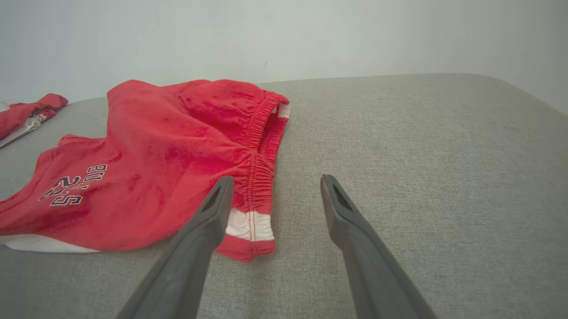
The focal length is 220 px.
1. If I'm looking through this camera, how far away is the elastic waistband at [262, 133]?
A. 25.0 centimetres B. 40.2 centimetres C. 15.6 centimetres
A.
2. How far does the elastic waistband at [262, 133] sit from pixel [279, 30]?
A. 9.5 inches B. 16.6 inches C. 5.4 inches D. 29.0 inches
B.
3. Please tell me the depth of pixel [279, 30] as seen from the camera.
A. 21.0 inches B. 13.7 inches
A.
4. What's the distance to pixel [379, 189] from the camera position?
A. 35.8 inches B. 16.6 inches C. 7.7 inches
C.
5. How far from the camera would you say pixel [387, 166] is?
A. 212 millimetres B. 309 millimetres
A.
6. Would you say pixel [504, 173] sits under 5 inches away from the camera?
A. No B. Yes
A.
